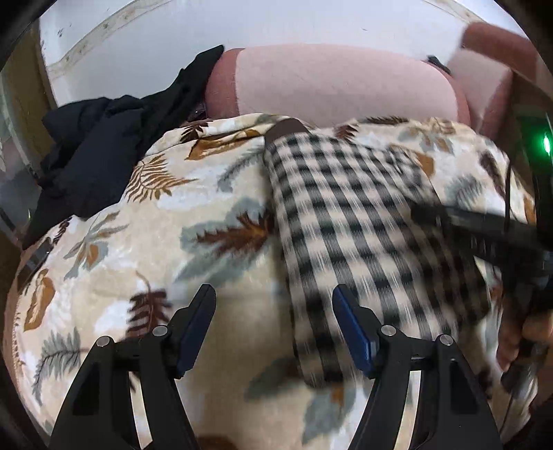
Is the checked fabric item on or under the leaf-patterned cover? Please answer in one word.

On

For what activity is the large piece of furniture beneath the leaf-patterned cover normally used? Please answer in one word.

Sitting

How far from the camera would you say the leaf-patterned blanket seen at (194,208) is, in inches? Leave out the unit.

11.9

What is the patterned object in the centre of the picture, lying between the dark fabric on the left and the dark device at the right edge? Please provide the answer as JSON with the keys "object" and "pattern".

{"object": "folded garment", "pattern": "checked"}

